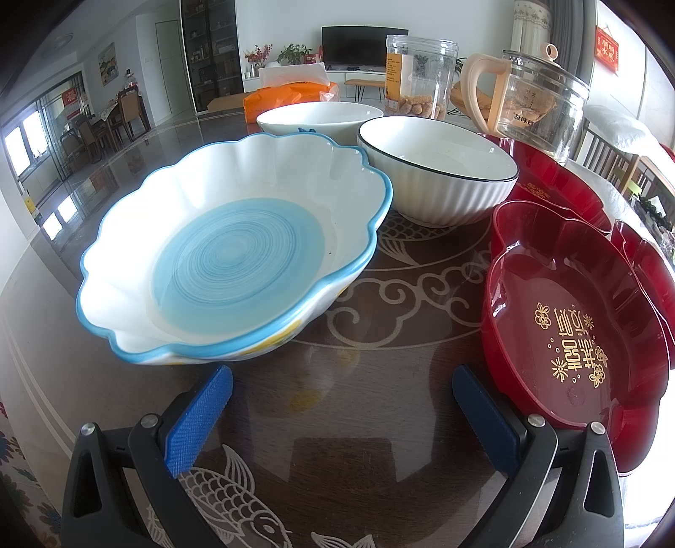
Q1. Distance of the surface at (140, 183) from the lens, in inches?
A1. Around 10.0 inches

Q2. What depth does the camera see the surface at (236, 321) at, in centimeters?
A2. Around 12.0 centimeters

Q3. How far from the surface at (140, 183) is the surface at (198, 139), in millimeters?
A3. Around 137 millimeters

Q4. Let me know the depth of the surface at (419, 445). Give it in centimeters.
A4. Around 9.3 centimeters

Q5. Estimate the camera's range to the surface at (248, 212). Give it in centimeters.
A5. Around 17.1 centimeters

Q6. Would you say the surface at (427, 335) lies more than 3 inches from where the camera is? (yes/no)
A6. Yes

